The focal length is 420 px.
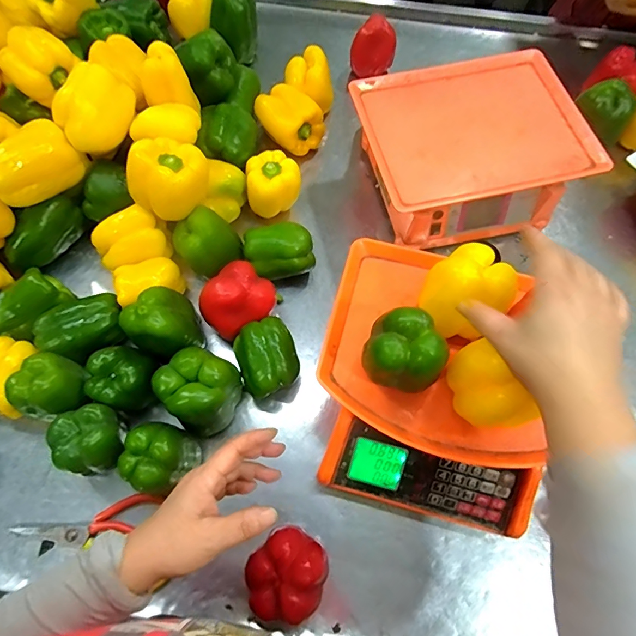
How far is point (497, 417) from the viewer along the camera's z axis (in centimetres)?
37.4

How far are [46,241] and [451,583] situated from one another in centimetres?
68.9

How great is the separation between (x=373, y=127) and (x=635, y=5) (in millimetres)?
493

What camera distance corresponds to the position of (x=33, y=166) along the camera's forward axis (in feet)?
1.752

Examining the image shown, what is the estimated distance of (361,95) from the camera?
0.610m

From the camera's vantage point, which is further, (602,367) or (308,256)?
(308,256)

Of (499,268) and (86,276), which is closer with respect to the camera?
(499,268)

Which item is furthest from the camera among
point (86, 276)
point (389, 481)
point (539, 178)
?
point (86, 276)

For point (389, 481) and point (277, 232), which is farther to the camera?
point (277, 232)

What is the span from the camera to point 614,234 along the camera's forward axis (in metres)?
0.669

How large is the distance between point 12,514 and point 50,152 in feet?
1.461

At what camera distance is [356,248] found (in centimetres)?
50.0

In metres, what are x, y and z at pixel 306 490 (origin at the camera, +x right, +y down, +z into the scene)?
(-0.015, 0.212, 0.522)

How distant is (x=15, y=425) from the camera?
21.53 inches

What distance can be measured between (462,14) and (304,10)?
31.0cm

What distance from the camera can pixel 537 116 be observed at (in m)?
0.593

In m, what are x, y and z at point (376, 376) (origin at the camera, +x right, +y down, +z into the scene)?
(0.056, 0.056, 0.407)

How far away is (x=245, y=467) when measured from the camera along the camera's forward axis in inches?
16.25

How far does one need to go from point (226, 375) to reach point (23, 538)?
0.305m

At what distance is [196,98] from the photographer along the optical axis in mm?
627

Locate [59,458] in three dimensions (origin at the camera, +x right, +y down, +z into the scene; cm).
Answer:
(-28.0, 15.2, 46.0)

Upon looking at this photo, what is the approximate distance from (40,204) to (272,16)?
578 mm

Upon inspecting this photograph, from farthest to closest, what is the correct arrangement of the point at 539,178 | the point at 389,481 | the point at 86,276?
the point at 86,276
the point at 539,178
the point at 389,481
